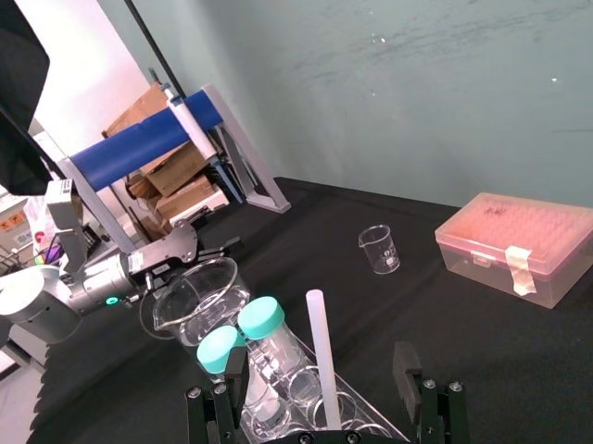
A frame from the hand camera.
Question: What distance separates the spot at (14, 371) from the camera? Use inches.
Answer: 90.0 inches

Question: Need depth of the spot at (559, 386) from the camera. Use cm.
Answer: 26.4 centimetres

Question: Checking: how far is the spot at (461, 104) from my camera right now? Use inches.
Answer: 28.4 inches

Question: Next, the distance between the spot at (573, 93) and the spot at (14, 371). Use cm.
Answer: 303.4 centimetres

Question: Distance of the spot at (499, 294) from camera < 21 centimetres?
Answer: no

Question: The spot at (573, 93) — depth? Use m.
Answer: 0.559 metres

